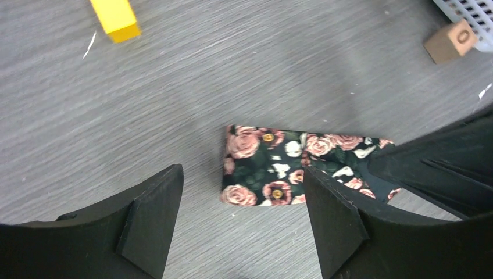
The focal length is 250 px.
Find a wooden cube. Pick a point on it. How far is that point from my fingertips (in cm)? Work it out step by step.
Where the fingertips would meet: pixel (241, 171), depth ≈ 14.9 cm
Wooden cube: pixel (452, 40), depth ≈ 26.4 cm
Ahead = object depth - fingertip depth = 26.4 - 14.9 = 11.5 cm
Right of the fingertips ≈ 22.2 cm
Down from the fingertips ≈ -12.3 cm
Total distance = sqrt(ahead^2 + right^2 + down^2) = sqrt(11.5^2 + 22.2^2 + (-12.3)^2) = 27.9 cm
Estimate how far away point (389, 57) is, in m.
0.283
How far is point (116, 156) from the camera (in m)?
0.225
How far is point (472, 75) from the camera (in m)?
0.307
